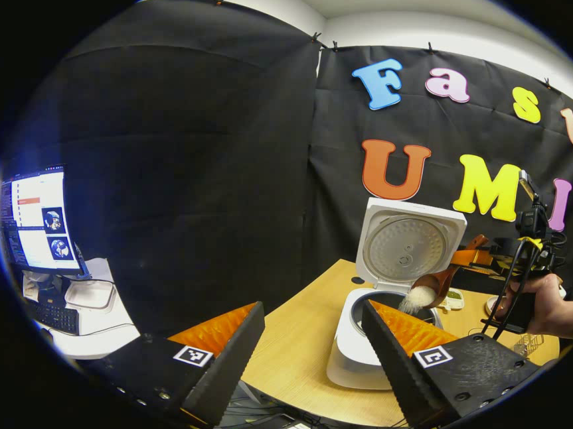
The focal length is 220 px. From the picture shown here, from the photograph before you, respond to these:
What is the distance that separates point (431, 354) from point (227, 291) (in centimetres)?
89.0

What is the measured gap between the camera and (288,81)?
31.87 inches

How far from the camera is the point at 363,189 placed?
0.92 m

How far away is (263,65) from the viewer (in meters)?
0.70

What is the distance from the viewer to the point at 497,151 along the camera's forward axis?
1.718 feet

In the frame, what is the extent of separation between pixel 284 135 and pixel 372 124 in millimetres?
416

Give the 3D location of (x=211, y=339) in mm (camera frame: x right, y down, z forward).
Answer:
(-44, 74, 90)

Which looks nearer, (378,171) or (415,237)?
(415,237)

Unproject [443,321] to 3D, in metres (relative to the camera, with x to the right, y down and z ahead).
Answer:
(0.441, 0.367, 0.418)

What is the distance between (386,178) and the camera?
0.86m

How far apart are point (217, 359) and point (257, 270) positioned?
2.890 feet

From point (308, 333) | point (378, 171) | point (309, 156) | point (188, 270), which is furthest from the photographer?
point (309, 156)

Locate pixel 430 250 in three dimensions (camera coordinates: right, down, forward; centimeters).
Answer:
(30.5, 9.2, 37.3)

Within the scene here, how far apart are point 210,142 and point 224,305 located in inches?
29.10

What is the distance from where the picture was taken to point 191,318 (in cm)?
71.8

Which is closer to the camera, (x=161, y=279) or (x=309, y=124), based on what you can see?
(x=161, y=279)

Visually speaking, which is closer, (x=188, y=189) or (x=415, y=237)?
(x=415, y=237)

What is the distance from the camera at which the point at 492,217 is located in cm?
58.1

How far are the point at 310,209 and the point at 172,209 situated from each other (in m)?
0.66

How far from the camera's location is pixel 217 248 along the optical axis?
2.547 feet

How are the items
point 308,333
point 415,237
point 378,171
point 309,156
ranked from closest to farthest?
1. point 415,237
2. point 308,333
3. point 378,171
4. point 309,156

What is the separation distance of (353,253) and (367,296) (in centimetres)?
57.9

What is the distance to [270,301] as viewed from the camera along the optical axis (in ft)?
3.30
